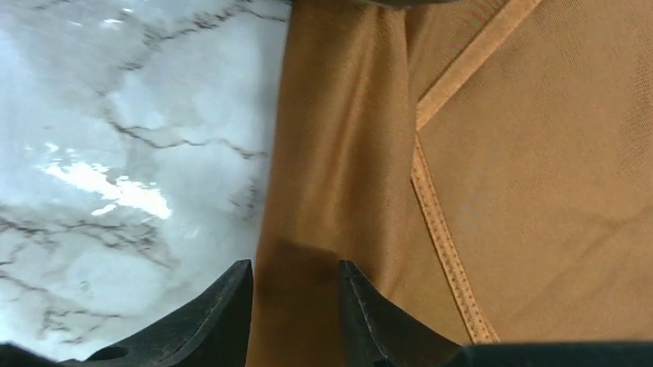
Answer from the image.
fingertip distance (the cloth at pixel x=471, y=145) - 0.09 meters
